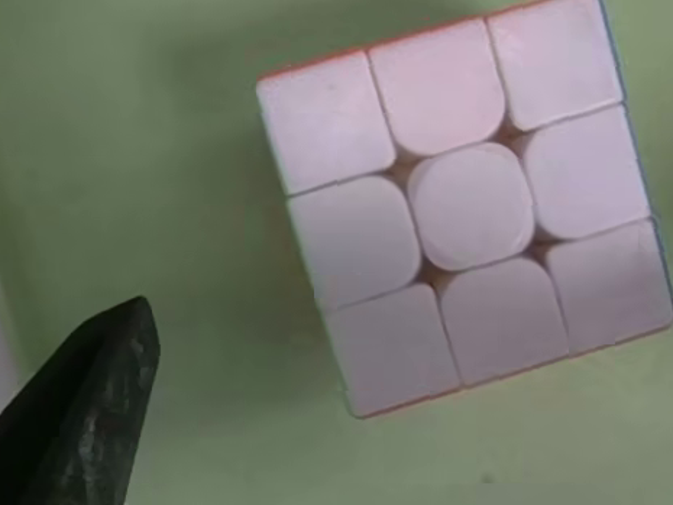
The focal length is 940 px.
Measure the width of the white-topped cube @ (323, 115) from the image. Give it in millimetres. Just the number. 18
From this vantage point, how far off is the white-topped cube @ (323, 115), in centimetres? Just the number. 14
